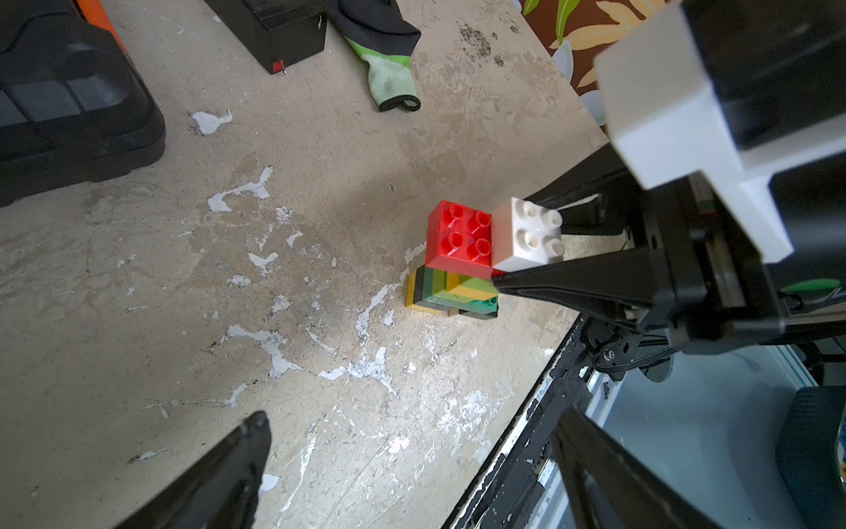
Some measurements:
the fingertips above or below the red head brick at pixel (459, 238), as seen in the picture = below
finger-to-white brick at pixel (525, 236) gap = 96 mm
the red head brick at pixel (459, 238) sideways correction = 21 mm right
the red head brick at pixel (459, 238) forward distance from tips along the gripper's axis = 85 mm
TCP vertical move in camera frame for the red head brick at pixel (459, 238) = up
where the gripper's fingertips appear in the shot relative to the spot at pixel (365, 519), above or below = above
